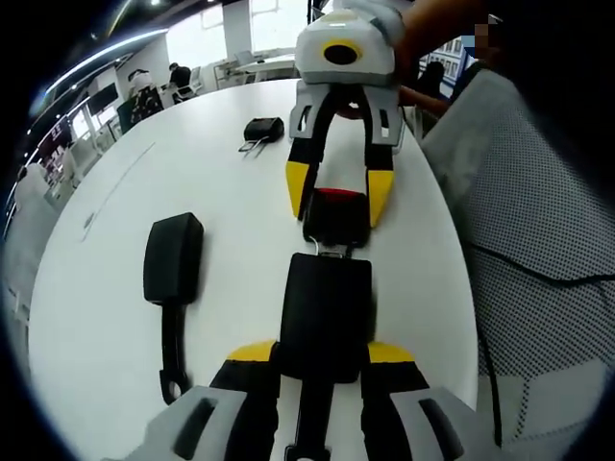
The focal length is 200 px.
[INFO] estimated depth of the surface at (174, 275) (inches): 4.8
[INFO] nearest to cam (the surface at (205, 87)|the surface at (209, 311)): surface at (209, 311)
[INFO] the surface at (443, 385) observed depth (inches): 3.9
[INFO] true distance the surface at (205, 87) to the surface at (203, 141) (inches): 173.5
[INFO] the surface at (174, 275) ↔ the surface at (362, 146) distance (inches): 10.2
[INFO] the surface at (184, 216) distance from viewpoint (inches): 5.7
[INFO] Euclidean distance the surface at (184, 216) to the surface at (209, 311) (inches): 3.2
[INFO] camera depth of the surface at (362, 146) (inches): 9.7
